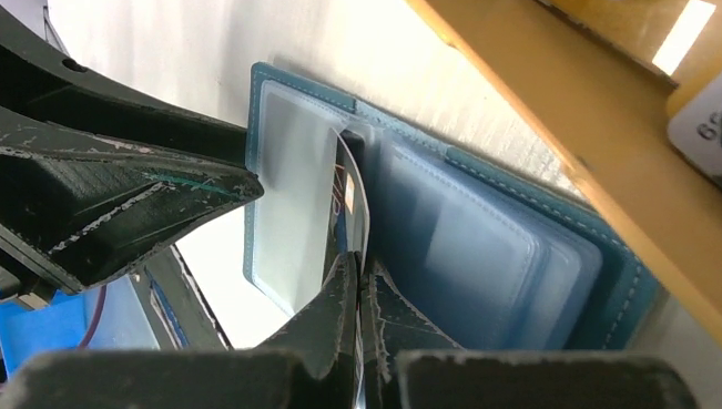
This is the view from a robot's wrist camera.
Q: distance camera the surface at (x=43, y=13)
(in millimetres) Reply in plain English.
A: 635 mm or so.
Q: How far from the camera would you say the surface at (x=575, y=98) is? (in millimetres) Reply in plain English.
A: 70 mm, roughly.
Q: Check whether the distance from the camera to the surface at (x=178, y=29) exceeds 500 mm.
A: nope
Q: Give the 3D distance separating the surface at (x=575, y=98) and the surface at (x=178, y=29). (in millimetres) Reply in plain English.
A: Estimated: 259 mm.
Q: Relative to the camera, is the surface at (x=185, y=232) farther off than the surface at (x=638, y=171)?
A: yep
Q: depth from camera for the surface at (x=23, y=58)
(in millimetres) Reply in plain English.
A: Depth: 176 mm.
